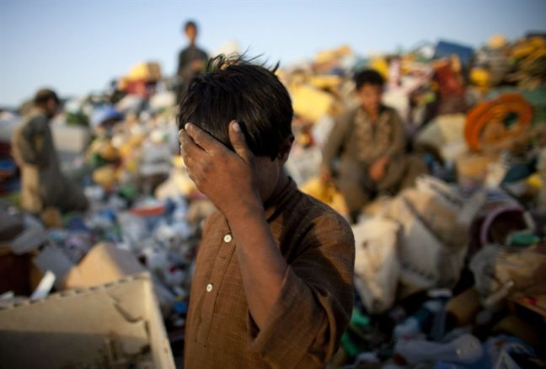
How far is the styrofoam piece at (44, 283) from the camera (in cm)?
215.8
